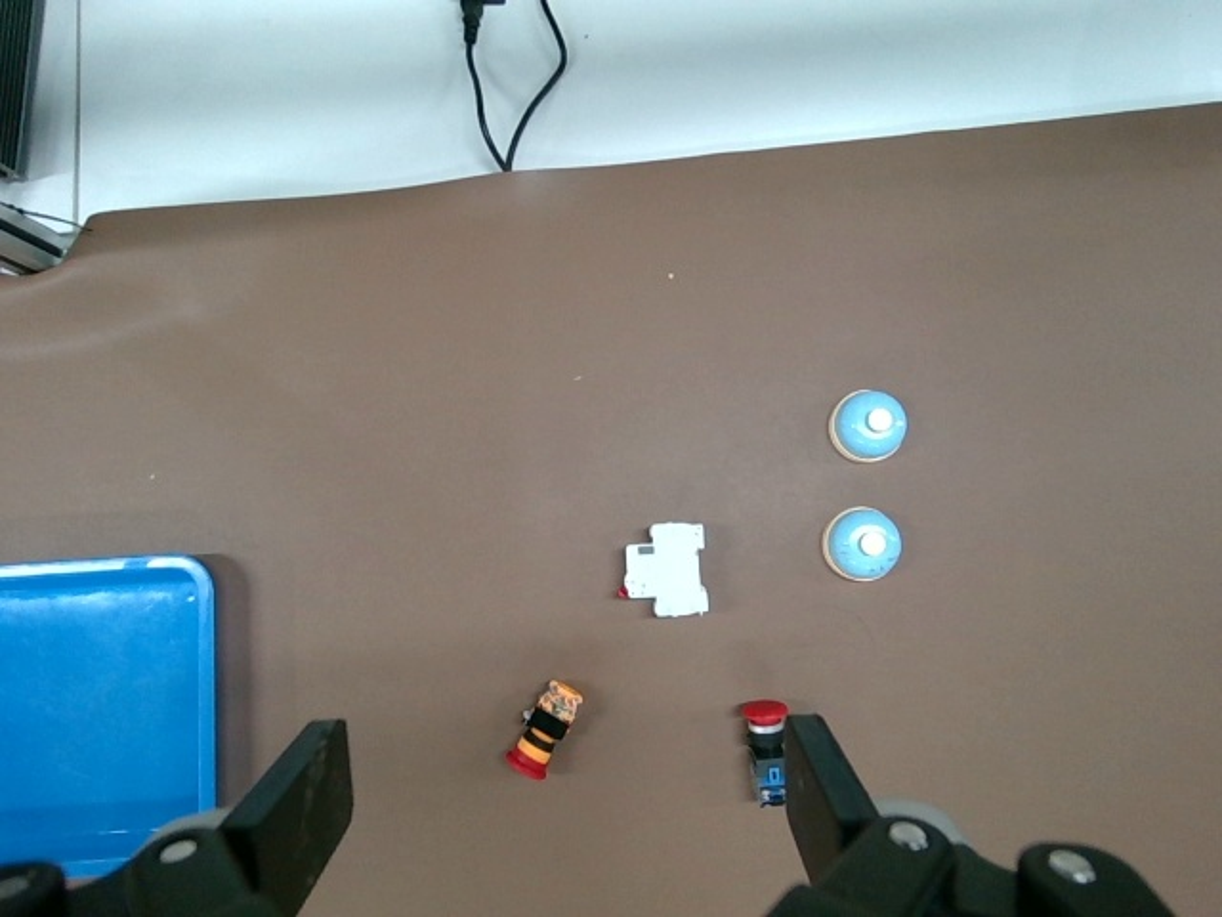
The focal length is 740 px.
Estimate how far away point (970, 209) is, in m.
0.676
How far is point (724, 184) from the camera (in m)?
0.688
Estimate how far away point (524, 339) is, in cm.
68.0
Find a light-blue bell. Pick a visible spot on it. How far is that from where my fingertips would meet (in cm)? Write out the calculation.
Where the fingertips would meet: at (566, 730), depth: about 16.4 cm
Light-blue bell: at (867, 425), depth: about 62.8 cm
Ahead = object depth - fingertip depth = 62.8 - 16.4 = 46.4 cm
Right of the fingertips: about 22.5 cm
Down from the fingertips: about -9.1 cm
Straight-line distance = sqrt(ahead^2 + right^2 + down^2) = sqrt(46.4^2 + 22.5^2 + (-9.1)^2) = 52.4 cm
